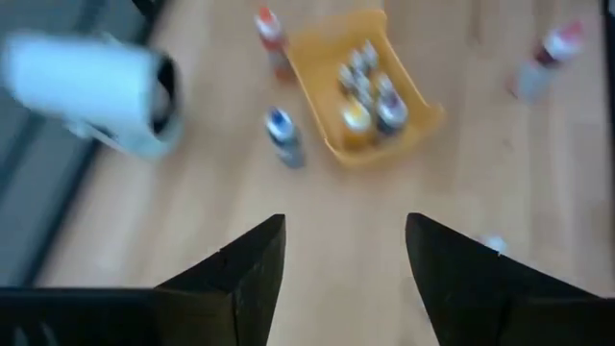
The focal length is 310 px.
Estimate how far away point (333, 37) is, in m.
0.440
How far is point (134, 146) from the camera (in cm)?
44.9
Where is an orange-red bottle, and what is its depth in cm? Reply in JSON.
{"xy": [270, 29], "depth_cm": 40.6}
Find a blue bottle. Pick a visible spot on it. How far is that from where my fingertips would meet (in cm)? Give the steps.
Where the fingertips would meet: at (339, 230), depth: about 11.0 cm
Blue bottle: at (282, 130), depth: about 35.5 cm
Forward = object depth - fingertip depth = 35.5 - 11.0 = 24.5 cm
Right of the fingertips: about -4.1 cm
Down from the fingertips: about -7.1 cm
Total distance = sqrt(forward^2 + right^2 + down^2) = sqrt(24.5^2 + (-4.1)^2 + (-7.1)^2) = 25.8 cm
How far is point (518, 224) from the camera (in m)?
0.388
